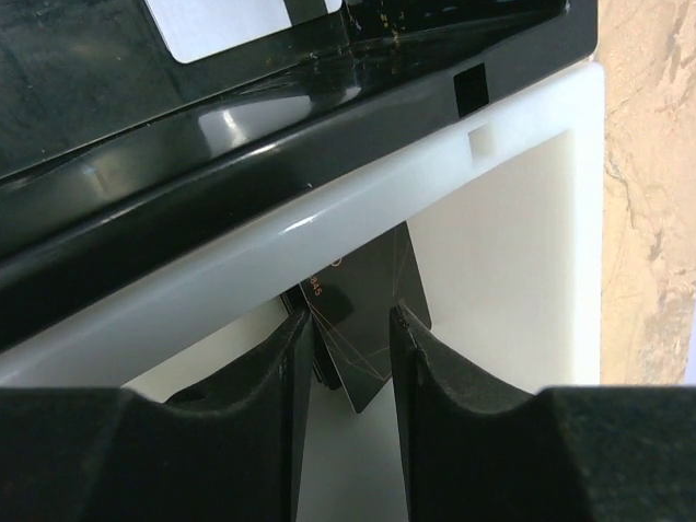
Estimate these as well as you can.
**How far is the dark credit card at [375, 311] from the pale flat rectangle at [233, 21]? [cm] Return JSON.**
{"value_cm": 10.7}

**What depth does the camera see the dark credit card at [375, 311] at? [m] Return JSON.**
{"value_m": 0.168}

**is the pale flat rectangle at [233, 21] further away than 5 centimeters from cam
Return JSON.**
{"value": true}

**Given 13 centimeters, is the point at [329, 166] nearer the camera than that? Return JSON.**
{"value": true}

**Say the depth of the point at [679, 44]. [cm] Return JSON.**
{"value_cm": 23.0}

